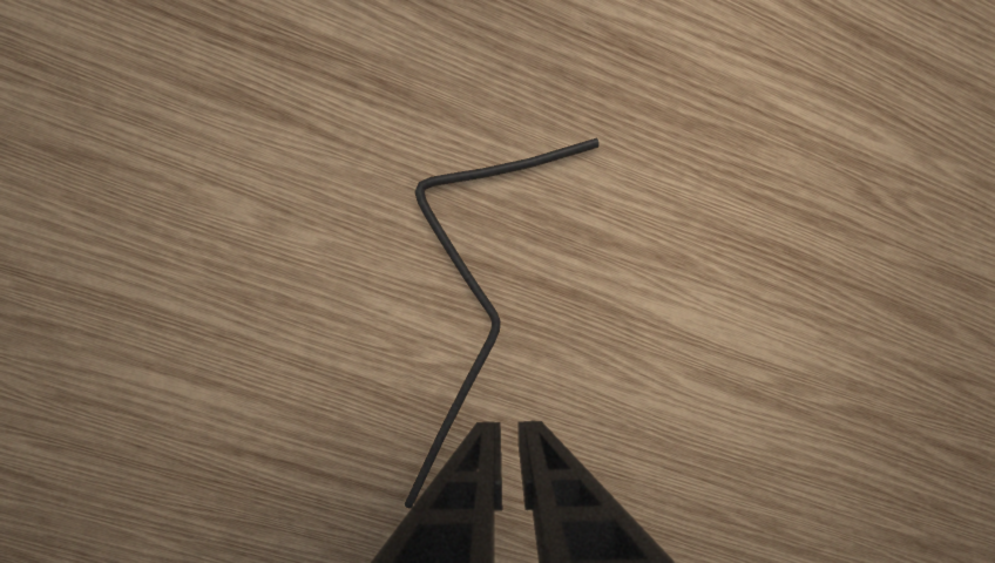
<question>For a straight-on approach to the surface at (767, 92), what lateral and vertical repositioning does the gripper need first in cm?</question>
<answer>It needs 14 cm right and 13 cm up.</answer>
<question>Estimate the left/right move needed to align the gripper with the surface at (738, 381). Answer in cm.</question>
<answer>From here, 14 cm right.</answer>
<question>Give me the in-plane correction for aiming the gripper at the surface at (534, 182). Answer in cm.</question>
<answer>That's 2 cm right and 8 cm up.</answer>
<question>I need the approach-axis distance from the fingertips to the surface at (738, 381). Answer in cm.</question>
<answer>Around 11 cm to go.</answer>
<question>Can you tell how far the surface at (534, 182) is from the camera in cm?</question>
<answer>Its depth is about 19 cm.</answer>
<question>how much further does the gripper need to advance to be level with the surface at (767, 92)
Answer in cm.</question>
<answer>11 cm.</answer>
